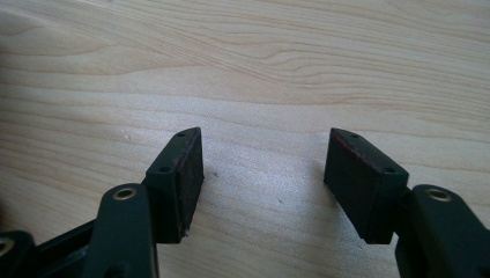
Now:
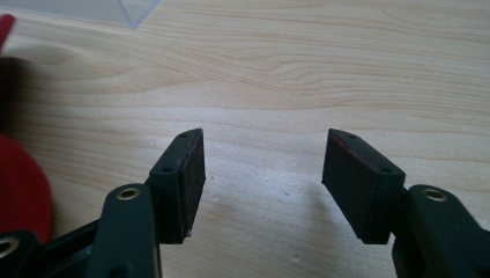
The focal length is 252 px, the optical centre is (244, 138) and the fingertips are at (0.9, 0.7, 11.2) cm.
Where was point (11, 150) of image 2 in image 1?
out of view
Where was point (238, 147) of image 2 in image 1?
[227, 145]
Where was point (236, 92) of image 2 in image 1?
[226, 81]
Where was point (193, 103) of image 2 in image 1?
[177, 91]
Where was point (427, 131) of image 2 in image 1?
[433, 136]
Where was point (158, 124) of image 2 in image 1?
[135, 114]
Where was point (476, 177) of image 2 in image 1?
[484, 189]
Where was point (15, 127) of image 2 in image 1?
out of view
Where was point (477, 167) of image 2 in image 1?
[484, 178]
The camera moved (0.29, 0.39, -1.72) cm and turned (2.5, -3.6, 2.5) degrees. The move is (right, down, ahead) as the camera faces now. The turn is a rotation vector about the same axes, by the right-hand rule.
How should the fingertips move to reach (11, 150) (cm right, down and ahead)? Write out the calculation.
Same point in image 1: out of view, so can't triangulate
Depth by eye ≈ 11.4 cm
Right of the camera ≈ -10.7 cm
Down from the camera ≈ 0.5 cm
From the fingertips = (right, down, depth) − fingertips = (-10.7, 0.5, 11.4) − (0.9, 0.7, 11.2) = (-11.6, -0.2, 0.2) cm
Between the fingers? no
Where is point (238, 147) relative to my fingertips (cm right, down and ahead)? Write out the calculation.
Same point in image 1: (227, 145)
Lens distortion: small
Without the rotation = (227, 145) rotated by (-2.5, 3.6, -2.5) degrees = (243, 156)
Shift in y = 156 − 147 = 9 px, too small to triangulate
Depth by eye ≈ 13.7 cm
Right of the camera = (x − centre x) × depth / focal length = (238 − 244) × 13.7 / 252 = -0.3 cm
Down from the camera = (y − centre y) × depth / focal length = (147 − 138) × 13.7 / 252 = 0.5 cm
From the fingertips = (right, down, depth) − fingertips = (-0.3, 0.5, 13.7) − (0.9, 0.7, 11.2) = (-1.2, -0.2, 2.5) cm
Between the fingers? no
